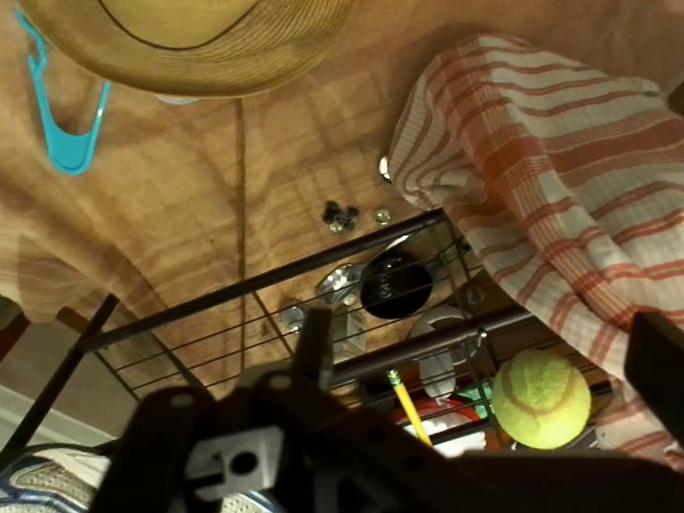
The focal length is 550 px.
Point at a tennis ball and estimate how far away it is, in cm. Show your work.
Position in the image: (541, 399)
Endpoints: (501, 428), (580, 371)
Span in the image = √((580 − 501)² + (428 − 371)²) = 97 px
Real span ≈ 6.2 cm
Depth = focal length × real span / span in the image = 550 × 6.2 / 97 = 35.2 cm
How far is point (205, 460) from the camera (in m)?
0.106
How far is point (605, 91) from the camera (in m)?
0.444
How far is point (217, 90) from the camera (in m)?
0.540
